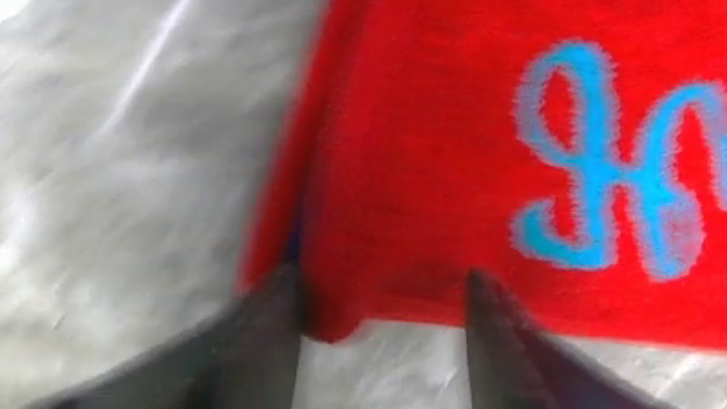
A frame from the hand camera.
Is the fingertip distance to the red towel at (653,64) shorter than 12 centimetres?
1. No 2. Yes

2. Yes

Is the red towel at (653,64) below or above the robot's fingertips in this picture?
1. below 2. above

2. above

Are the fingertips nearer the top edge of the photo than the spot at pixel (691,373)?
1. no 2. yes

2. yes

